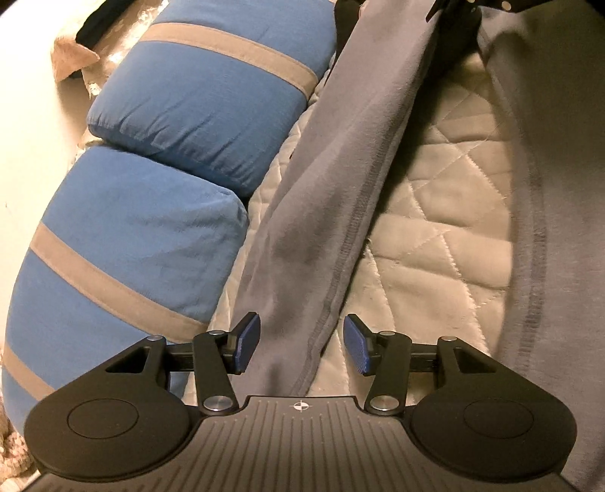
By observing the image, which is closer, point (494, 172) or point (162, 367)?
point (162, 367)

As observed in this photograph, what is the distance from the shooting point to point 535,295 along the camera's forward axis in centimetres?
8.0

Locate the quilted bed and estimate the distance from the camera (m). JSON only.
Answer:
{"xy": [435, 242], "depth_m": 0.134}

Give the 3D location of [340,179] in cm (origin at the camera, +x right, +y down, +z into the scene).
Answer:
(2.4, -4.7, 16.6)

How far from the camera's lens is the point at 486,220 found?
115mm

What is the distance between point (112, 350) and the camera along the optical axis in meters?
0.290

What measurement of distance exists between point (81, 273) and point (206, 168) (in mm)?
224

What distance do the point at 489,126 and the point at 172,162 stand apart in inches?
14.74

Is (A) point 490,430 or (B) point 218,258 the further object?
(B) point 218,258

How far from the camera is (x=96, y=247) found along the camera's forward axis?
29.6 centimetres

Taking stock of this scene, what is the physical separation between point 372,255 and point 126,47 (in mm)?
610

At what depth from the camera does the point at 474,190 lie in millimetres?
126

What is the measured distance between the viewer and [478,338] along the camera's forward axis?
0.331 ft

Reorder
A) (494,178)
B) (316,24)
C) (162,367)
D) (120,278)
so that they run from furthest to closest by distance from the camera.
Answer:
(316,24)
(120,278)
(494,178)
(162,367)

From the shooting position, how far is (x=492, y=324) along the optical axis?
9.7cm

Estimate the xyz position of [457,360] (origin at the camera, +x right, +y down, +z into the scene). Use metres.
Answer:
(0.054, 0.036, 0.082)

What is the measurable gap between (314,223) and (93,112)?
1.346ft

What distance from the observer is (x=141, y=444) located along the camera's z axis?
4.1 cm
